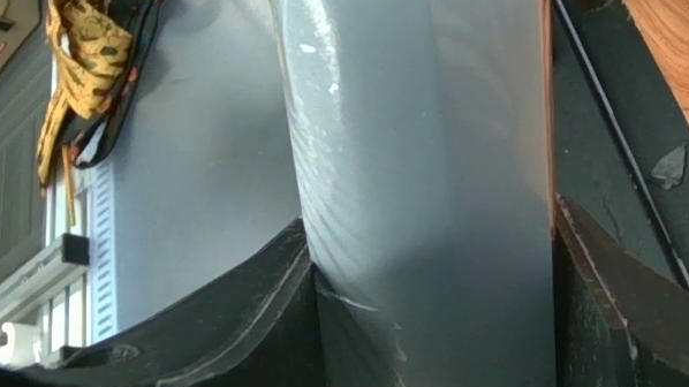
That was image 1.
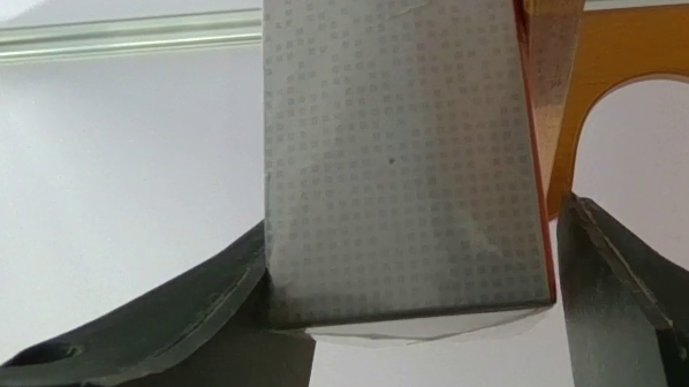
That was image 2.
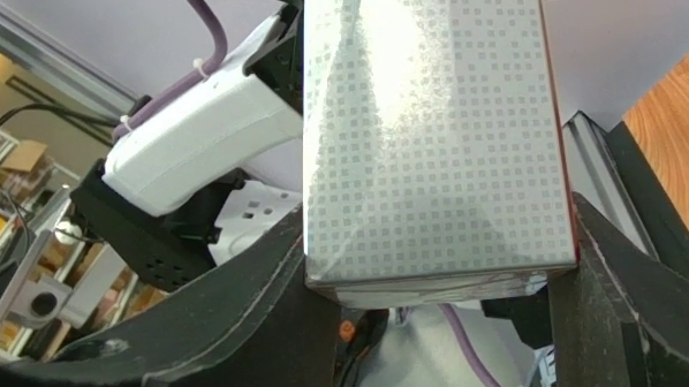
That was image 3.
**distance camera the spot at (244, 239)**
approx. 529 mm

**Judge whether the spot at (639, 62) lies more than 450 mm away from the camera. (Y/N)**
Y

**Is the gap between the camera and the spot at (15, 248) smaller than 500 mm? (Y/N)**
N

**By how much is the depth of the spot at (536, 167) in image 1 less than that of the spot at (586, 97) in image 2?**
256 mm

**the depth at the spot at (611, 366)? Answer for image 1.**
approx. 74 mm

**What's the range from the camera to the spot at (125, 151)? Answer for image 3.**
approx. 499 mm

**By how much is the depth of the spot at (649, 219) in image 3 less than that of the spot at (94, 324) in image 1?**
114 mm

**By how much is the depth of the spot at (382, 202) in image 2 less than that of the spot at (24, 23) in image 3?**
651 mm

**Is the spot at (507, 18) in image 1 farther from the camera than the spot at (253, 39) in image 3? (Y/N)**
N

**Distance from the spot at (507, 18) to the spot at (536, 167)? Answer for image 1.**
approx. 22 mm

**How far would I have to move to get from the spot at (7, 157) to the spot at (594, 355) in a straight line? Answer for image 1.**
approx. 3411 mm

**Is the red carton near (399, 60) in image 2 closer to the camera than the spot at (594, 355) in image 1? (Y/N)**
N

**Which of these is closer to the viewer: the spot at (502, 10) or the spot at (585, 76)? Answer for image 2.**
the spot at (502, 10)

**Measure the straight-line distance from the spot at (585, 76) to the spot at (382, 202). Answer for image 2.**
approx. 279 mm

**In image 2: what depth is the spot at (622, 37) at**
approx. 359 mm

